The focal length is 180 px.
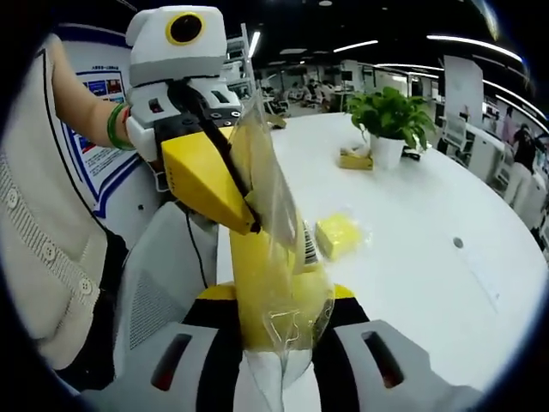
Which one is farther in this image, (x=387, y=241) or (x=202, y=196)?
(x=387, y=241)

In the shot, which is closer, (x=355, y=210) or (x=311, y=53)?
(x=355, y=210)

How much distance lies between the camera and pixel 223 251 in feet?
1.374

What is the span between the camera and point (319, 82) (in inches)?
185.42

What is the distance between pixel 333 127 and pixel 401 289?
1.200 m

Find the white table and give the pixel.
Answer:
(429, 275)

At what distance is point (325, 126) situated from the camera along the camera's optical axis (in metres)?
1.237

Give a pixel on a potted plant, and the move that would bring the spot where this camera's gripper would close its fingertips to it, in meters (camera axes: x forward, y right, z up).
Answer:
(390, 116), offset (0.337, 0.373, 0.344)

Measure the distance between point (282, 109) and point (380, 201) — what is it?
5.366m

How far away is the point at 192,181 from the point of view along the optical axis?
0.199 ft

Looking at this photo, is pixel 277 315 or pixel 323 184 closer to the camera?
pixel 277 315

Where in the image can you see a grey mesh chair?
[154,292]

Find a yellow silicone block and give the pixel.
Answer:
(266, 283)

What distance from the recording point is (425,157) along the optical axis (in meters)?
0.676

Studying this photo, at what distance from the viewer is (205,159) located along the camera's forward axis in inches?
2.44

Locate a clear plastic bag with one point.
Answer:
(276, 257)

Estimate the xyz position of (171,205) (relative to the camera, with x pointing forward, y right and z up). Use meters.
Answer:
(0.364, -0.236, -0.006)

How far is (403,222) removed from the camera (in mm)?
396

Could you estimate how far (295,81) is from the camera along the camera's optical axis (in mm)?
4852

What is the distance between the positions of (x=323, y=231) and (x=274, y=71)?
6084 mm

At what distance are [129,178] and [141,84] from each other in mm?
2093

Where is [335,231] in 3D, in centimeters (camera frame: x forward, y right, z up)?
(36.9, 12.9, -6.1)
